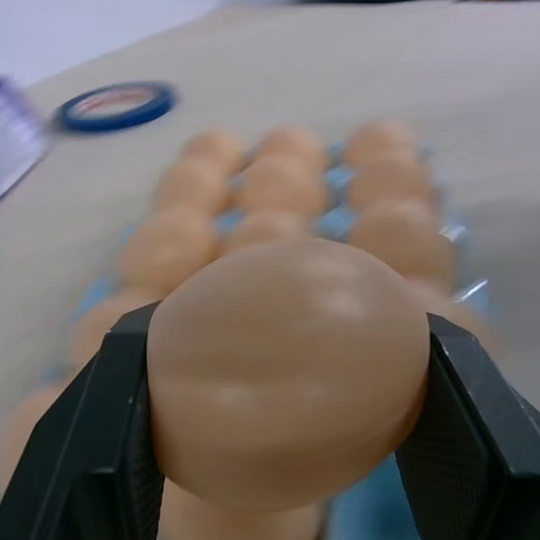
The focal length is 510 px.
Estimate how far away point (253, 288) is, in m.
0.07
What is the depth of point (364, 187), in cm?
22.1
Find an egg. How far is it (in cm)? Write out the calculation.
Pixel: (288, 355)
Edge pixels: (150, 387), (427, 362)
Size in the image = sqrt((427 - 150)^2 + (387 - 362)^2) = 278 px
True size: about 4.0 cm
Distance = focal length * true size / size in the image = 510 * 4.0 / 278 = 7.3 cm
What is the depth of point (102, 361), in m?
0.07
